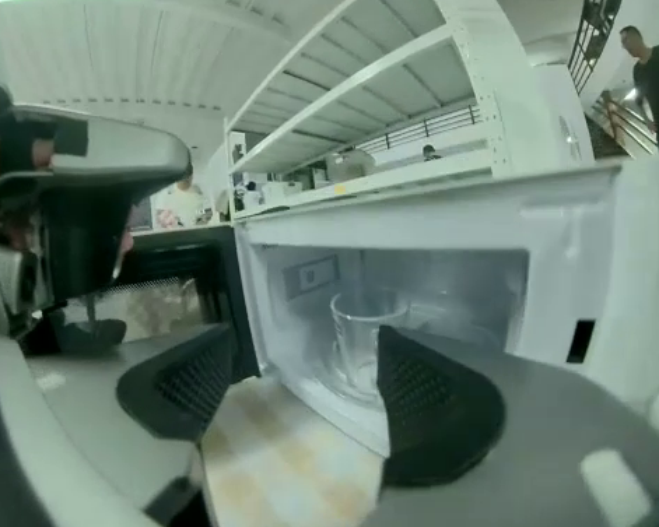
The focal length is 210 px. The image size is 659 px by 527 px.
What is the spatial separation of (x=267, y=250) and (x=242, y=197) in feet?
16.25

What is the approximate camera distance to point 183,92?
1.88m

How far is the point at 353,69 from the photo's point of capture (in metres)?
1.00

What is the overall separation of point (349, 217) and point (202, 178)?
5.32 metres

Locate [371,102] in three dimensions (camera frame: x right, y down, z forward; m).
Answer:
(0.221, -0.760, 0.830)

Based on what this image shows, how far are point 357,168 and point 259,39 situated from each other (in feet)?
6.27

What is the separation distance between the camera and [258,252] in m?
0.28

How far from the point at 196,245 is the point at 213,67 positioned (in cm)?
284.9

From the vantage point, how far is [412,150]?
211.18 inches

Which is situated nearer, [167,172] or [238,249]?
[167,172]

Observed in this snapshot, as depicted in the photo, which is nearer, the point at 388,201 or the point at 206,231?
the point at 388,201

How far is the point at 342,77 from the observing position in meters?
1.07

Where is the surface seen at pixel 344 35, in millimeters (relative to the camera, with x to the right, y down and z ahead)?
(112, -1140, 701)

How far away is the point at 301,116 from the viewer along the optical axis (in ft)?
2.85

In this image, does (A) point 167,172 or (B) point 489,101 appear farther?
(B) point 489,101

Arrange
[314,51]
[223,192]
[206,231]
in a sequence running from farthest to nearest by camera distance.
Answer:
[223,192]
[314,51]
[206,231]

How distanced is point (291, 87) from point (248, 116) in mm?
515

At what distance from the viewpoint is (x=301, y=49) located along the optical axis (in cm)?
74.8

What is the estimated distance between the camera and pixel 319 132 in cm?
112.7

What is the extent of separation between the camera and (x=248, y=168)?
5.230ft

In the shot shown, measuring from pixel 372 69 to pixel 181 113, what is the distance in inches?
127.30

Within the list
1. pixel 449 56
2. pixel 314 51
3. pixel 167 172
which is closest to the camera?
pixel 167 172

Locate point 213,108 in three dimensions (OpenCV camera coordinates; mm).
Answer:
(-1809, -2383, 2441)
